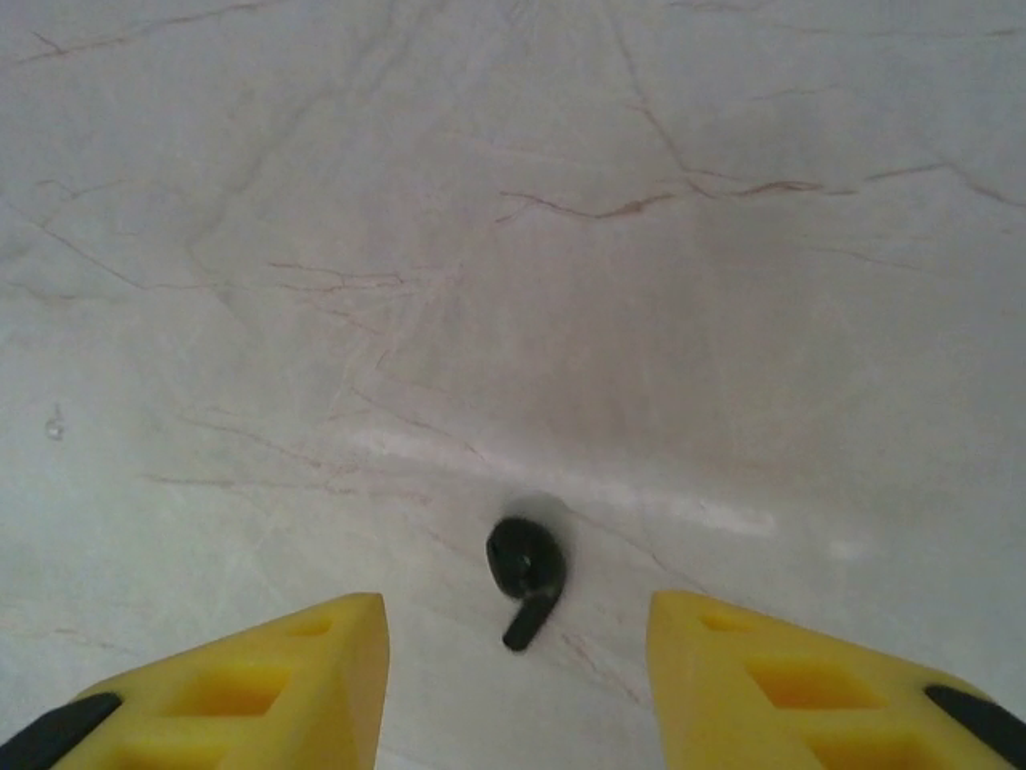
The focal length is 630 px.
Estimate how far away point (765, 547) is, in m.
0.12
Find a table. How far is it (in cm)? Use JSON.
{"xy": [674, 241], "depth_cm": 10.6}
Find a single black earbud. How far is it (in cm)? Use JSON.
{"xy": [526, 575], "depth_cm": 12.4}
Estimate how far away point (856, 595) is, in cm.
11.4
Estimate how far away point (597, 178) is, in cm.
10.7
